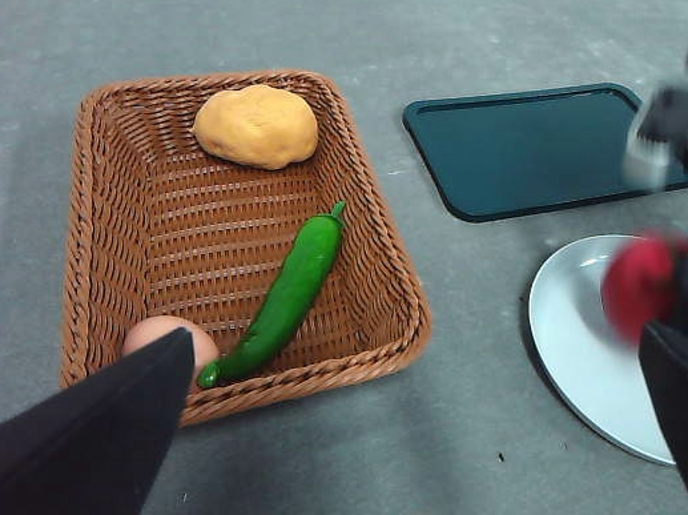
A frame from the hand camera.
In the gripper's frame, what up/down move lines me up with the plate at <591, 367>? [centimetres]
The gripper's vertical error to the plate at <591, 367>, expressed in its own frame, is 18.7 cm down.
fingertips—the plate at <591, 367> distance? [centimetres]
About 33.0 cm from the plate at <591, 367>.
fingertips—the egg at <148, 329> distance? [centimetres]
About 27.6 cm from the egg at <148, 329>.
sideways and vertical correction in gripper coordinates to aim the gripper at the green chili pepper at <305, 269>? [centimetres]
In the gripper frame, pointing the fingers straight at the green chili pepper at <305, 269> calls for a shift of 7.7 cm to the left and 11.5 cm down.
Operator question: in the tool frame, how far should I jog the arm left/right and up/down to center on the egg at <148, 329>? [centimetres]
In the gripper's frame, pointing the fingers straight at the egg at <148, 329> calls for a shift of 15.6 cm to the left and 12.1 cm down.
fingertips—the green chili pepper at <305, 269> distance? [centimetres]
About 28.8 cm from the green chili pepper at <305, 269>.
